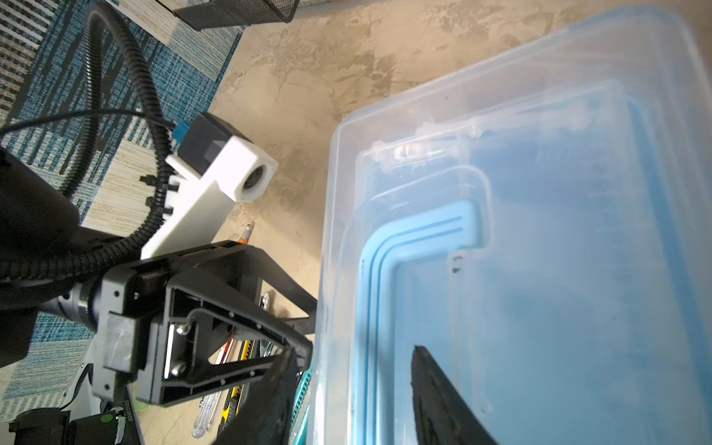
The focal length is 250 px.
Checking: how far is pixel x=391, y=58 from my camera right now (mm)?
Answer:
313 mm, roughly.
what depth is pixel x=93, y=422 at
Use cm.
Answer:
Estimated at 40.8 cm.
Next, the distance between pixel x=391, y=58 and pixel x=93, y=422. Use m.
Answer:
approx 0.681 m
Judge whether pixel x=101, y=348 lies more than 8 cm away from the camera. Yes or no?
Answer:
Yes.
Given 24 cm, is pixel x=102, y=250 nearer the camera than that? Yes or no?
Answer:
Yes.
